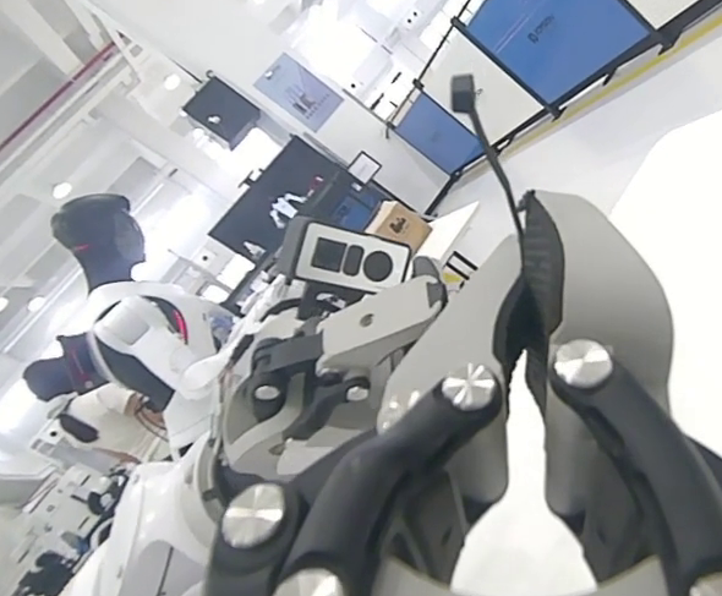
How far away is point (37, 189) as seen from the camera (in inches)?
266.22

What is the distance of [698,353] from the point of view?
0.348m

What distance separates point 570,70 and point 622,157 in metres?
1.307

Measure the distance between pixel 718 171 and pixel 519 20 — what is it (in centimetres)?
330.5

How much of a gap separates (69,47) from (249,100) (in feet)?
6.443

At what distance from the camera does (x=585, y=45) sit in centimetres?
300.0

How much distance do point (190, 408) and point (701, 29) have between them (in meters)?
2.672

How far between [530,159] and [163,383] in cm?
273.1

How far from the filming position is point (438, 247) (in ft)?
5.297

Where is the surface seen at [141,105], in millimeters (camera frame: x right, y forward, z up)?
(-2082, 6422, 2029)

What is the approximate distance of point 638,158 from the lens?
2.085 metres

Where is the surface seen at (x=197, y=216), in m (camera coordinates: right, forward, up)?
(-1.497, 6.320, 0.892)

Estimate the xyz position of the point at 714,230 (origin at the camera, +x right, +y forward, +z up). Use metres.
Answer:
(0.302, 0.405, 0.057)

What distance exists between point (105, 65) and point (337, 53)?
2228 millimetres

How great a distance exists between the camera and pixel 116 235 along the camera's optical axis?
5.729 feet

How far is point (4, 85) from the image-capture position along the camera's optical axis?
603.1cm

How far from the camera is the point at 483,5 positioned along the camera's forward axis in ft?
10.976

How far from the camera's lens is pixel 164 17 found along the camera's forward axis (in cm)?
506.7
